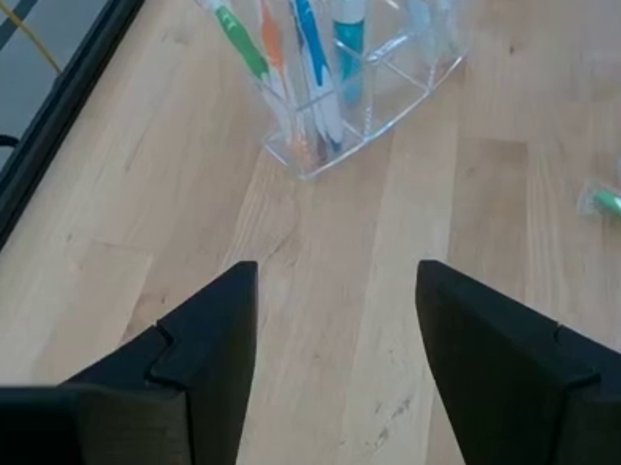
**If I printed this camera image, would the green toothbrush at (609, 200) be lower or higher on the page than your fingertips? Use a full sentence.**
The green toothbrush at (609, 200) is higher in the camera image.

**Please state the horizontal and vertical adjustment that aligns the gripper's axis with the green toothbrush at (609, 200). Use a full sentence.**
To line the gripper up with the green toothbrush at (609, 200) in its own frame, it should move 19.5 centimetres right and 6.3 centimetres down.

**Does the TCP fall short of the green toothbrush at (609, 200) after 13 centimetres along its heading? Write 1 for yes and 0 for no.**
1

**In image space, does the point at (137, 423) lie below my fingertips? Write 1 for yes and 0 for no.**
1.

